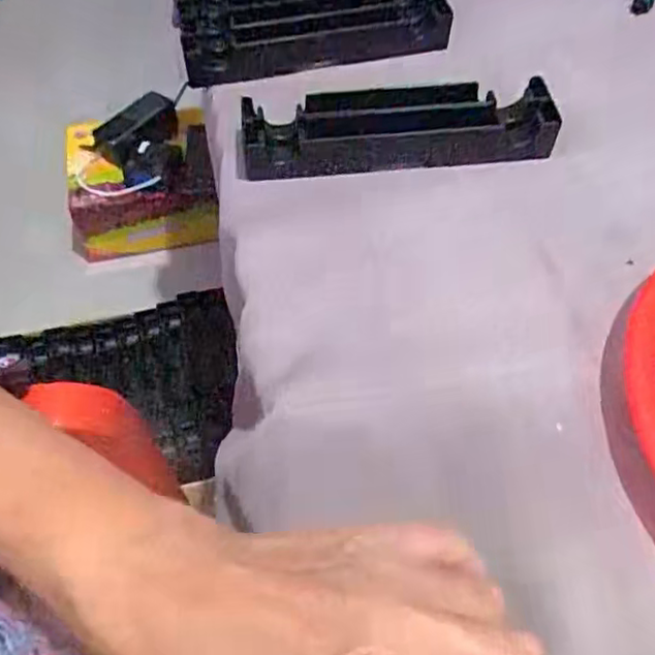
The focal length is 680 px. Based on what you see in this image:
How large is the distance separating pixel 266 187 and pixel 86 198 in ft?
2.249

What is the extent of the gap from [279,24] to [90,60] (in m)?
0.704

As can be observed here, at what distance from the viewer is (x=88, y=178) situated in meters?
1.053

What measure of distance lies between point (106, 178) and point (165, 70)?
185 millimetres

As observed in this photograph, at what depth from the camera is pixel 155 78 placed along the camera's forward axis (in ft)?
3.457

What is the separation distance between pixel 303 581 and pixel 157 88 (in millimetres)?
1005

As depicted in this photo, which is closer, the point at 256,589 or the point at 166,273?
the point at 256,589

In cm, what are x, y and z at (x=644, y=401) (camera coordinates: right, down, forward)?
(14.1, 3.3, 30.5)

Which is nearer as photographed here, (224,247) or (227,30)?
(224,247)

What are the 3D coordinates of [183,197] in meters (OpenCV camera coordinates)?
(-0.224, -0.202, 1.056)

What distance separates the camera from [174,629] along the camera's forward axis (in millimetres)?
202

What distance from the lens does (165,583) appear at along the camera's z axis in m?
0.211

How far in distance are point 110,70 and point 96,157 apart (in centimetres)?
14.2

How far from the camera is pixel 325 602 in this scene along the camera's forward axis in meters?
0.209

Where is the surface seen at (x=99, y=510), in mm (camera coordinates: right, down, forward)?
(-78, 63, 232)

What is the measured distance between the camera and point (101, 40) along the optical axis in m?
1.039

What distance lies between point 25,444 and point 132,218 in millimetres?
874

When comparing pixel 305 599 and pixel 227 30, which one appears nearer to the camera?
pixel 305 599

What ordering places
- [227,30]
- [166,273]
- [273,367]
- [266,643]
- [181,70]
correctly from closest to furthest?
1. [266,643]
2. [273,367]
3. [227,30]
4. [181,70]
5. [166,273]

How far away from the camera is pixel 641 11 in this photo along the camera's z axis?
1.852ft

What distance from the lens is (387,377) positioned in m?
0.347

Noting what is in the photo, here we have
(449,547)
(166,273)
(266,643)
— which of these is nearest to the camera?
(266,643)

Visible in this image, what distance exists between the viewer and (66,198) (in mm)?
1042
